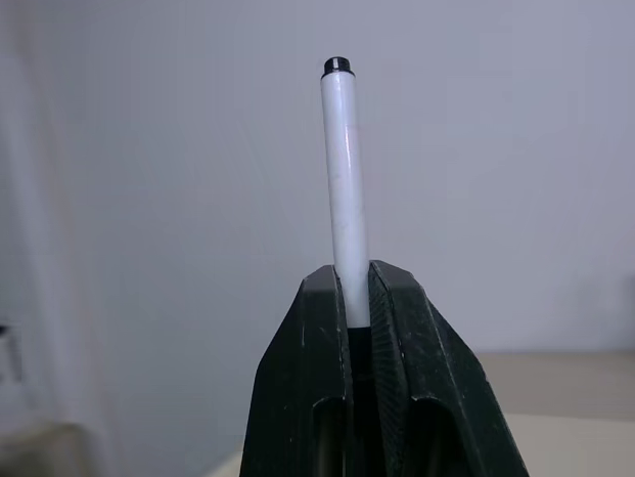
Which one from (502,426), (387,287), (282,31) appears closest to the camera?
(502,426)

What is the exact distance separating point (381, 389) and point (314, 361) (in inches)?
0.51

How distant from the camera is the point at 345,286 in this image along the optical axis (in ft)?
0.295

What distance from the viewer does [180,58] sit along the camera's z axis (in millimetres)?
809

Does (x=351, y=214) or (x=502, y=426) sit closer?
(x=502, y=426)

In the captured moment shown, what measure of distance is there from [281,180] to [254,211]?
0.285 ft

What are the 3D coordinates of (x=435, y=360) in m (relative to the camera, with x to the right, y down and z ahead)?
(0.018, 0.019, 0.062)

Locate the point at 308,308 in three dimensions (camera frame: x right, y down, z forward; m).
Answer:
(-0.002, 0.013, 0.074)

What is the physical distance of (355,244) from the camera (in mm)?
93

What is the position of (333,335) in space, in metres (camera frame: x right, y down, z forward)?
(0.003, 0.016, 0.067)

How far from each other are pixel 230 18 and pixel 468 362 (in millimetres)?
853

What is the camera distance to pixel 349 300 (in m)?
0.088

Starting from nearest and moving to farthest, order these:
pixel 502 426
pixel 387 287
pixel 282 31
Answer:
pixel 502 426
pixel 387 287
pixel 282 31

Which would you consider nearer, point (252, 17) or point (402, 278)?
point (402, 278)

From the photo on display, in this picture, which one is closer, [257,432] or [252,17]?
[257,432]

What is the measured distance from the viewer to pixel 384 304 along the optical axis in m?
0.074

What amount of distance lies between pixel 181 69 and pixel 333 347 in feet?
2.870

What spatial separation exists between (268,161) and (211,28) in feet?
0.947

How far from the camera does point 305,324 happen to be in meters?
0.069

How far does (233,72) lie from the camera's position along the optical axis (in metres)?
0.775

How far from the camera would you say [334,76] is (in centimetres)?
10.1

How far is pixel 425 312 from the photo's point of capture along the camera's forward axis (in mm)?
71

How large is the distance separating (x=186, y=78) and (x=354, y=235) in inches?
32.71
